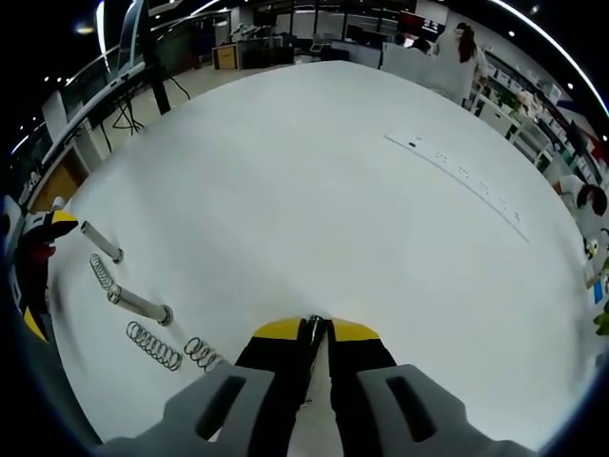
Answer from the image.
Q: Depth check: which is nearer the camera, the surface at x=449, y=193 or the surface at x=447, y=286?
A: the surface at x=447, y=286
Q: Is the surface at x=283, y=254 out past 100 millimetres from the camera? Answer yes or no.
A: yes
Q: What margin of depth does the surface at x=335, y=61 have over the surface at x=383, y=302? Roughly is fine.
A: about 516 millimetres
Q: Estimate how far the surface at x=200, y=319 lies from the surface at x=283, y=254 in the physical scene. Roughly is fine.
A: about 81 millimetres
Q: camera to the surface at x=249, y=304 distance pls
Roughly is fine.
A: about 129 millimetres
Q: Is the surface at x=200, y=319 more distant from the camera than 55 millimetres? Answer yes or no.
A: yes
